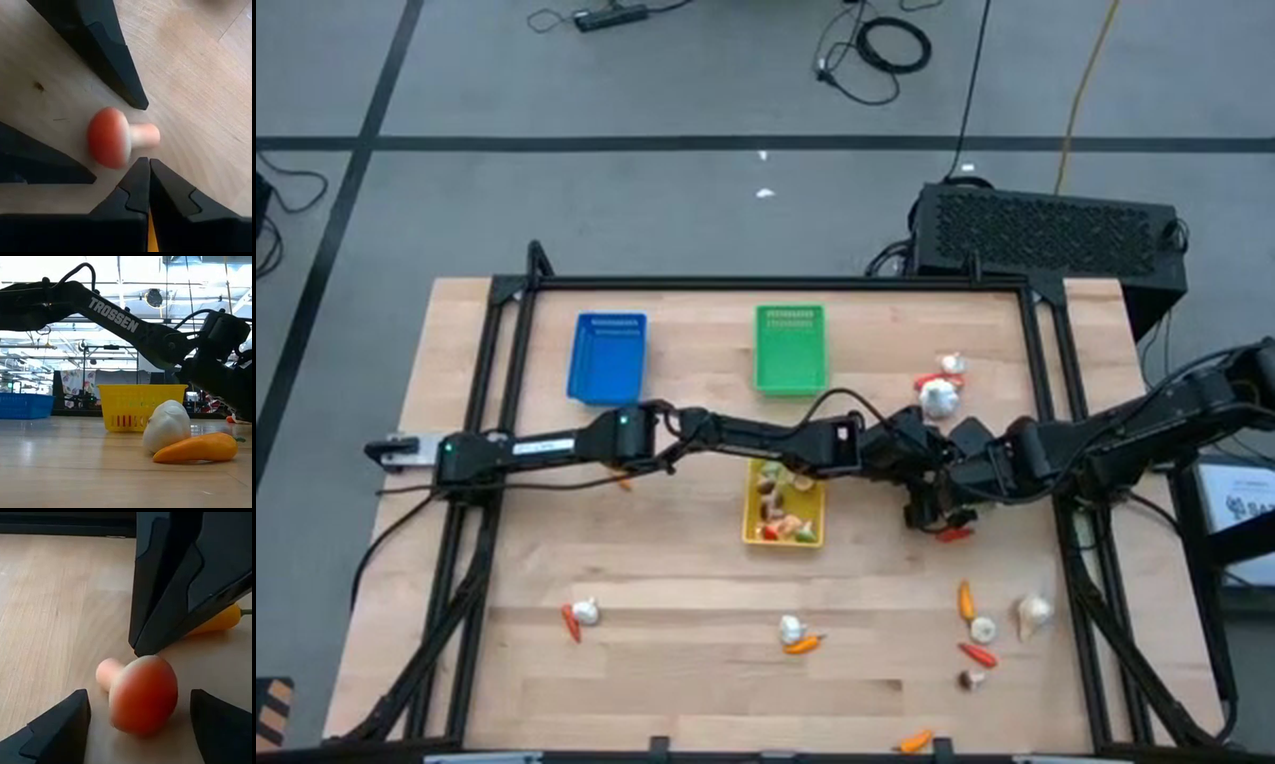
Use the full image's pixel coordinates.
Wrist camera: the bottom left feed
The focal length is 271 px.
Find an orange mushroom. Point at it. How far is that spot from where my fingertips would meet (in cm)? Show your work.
Where the fingertips would meet: pixel (141, 708), depth ≈ 11.0 cm
Orange mushroom: pixel (140, 693), depth ≈ 8.6 cm
Forward = object depth − fingertip depth = 8.6 − 11.0 = -2.4 cm
Right of the fingertips ≈ -0.2 cm
Down from the fingertips ≈ -0.9 cm
Distance = √(forward² + right² + down²) = √((-2.4)² + (-0.2)² + (-0.9)²) = 2.6 cm
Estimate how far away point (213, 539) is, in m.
0.06
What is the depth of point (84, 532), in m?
0.20
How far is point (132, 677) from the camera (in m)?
0.09
